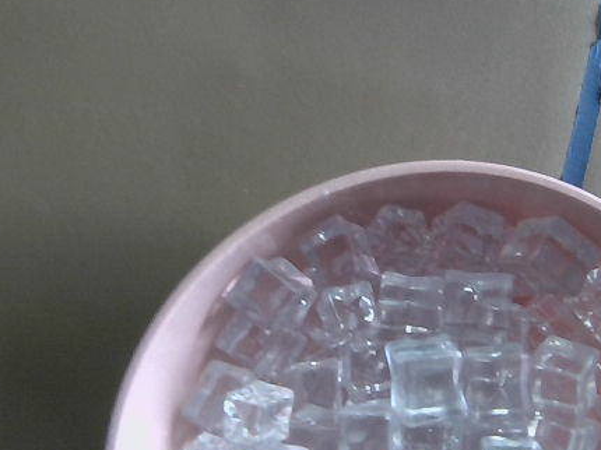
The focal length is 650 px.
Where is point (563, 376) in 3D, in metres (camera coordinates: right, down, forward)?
(0.095, 0.055, 0.226)

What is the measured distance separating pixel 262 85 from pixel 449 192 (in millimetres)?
106

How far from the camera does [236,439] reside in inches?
9.18

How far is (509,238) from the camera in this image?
234 millimetres

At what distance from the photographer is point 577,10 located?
0.913 feet

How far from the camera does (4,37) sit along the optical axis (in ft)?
0.947

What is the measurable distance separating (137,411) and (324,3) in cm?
18.3

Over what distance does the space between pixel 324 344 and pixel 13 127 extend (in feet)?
0.544

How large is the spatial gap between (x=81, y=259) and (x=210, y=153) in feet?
0.241

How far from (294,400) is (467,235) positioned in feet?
0.293

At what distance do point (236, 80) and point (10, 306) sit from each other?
141 mm

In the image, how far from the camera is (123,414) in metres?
0.196

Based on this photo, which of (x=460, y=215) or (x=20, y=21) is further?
(x=20, y=21)

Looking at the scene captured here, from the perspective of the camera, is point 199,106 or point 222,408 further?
point 199,106

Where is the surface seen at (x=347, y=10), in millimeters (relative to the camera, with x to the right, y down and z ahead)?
(21, -94, 282)

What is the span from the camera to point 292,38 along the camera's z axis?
284 mm

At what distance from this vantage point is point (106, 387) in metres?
0.299

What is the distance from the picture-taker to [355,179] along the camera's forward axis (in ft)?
0.619

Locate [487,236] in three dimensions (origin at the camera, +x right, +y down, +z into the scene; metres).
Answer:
(0.070, 0.004, 0.238)

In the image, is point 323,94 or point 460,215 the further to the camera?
point 323,94

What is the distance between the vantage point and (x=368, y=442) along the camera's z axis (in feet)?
0.775

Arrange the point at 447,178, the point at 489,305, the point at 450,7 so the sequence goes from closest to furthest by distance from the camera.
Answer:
the point at 447,178
the point at 489,305
the point at 450,7

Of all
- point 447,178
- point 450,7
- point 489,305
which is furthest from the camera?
point 450,7
